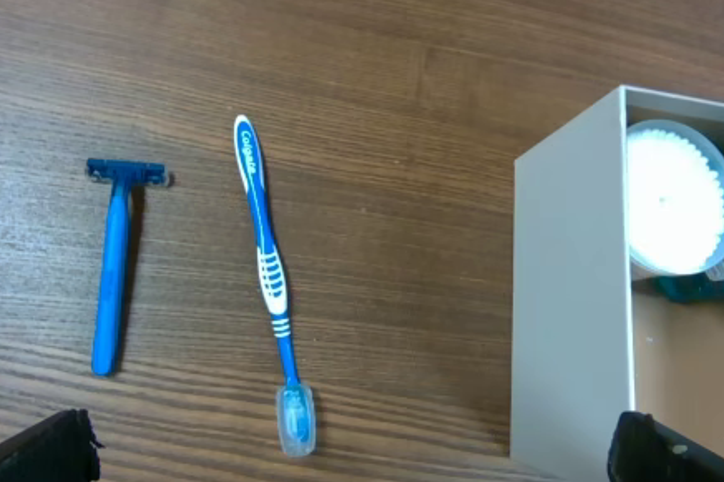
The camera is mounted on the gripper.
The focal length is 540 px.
Would light from a torch held at the blue razor seen at <117, 271> have to travel left or right across the picture to reach the blue toothbrush seen at <271, 280>? right
To slide the box seen at <572, 295> to the nearest side edge of the photo, which way should it move, right or left? right
Should someone who says the blue toothbrush seen at <271, 280> appears right of the gripper in the wrist camera view be corrected? yes
Moving the blue razor seen at <117, 271> the greatest distance sideways to touch a side border, which border, left or right, would it touch? right
The box seen at <572, 295> sits toward which compass direction, east or west, if this photo was taken with the camera level and looking north? east
